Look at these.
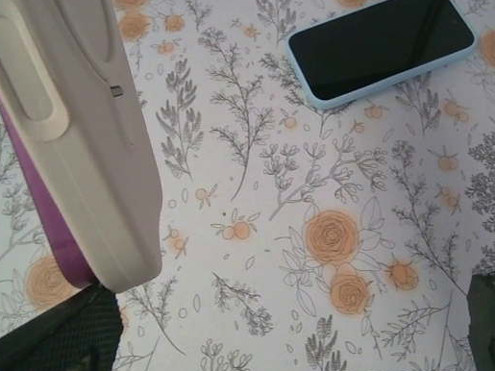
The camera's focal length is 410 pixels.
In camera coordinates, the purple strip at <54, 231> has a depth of 8.8cm.
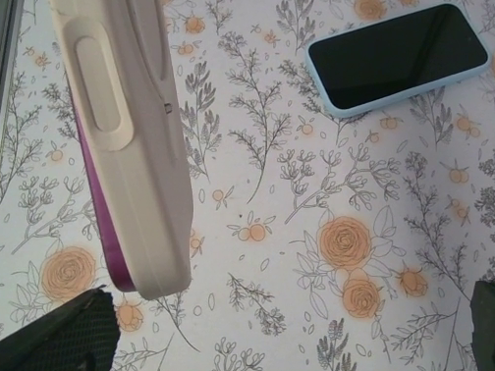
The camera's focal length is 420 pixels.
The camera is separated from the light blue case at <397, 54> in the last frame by 35.9cm.
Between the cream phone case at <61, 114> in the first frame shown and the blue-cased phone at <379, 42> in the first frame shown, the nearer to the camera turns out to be the cream phone case.
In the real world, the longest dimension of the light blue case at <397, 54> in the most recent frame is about 15.2cm.
